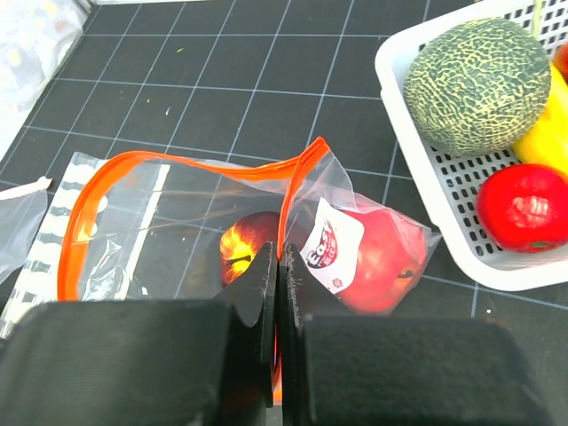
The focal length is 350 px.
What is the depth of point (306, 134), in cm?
45.3
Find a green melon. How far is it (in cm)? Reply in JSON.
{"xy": [477, 82], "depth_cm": 26.9}
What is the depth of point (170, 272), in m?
0.432
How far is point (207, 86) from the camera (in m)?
0.534
